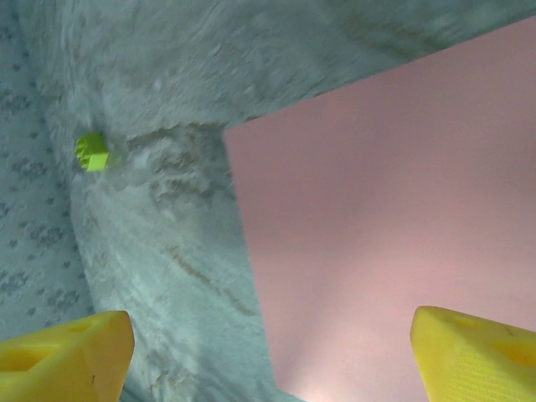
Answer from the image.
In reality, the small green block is 3.8 cm wide.
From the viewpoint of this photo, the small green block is 36.9 cm away.
